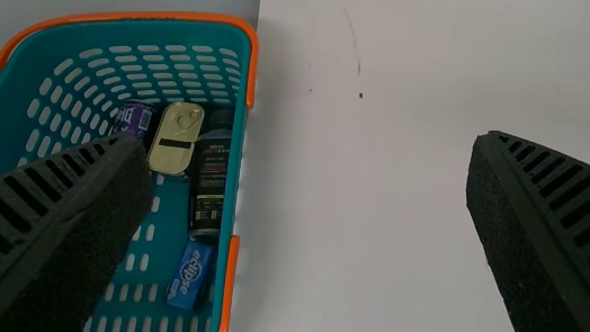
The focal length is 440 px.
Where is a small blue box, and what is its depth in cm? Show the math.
Position in the image: (194, 267)
Endpoints: (176, 269), (204, 281)
Size in the image = sqrt((204 - 176)^2 + (281 - 269)^2) = 30 px
Actual size ≈ 3.8 cm
Distance from the camera = focal length * actual size / size in the image = 440 * 3.8 / 30 = 55.7 cm
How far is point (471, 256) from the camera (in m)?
0.425
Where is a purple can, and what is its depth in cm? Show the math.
Position in the image: (133, 118)
Endpoints: (117, 114), (150, 126)
Size in the image = sqrt((150 - 117)^2 + (126 - 114)^2) = 35 px
Actual size ≈ 4.6 cm
Distance from the camera = focal length * actual size / size in the image = 440 * 4.6 / 35 = 57.8 cm
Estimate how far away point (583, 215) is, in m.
0.083
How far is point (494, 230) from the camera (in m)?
0.098
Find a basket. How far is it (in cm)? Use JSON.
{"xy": [59, 83], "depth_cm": 51.9}
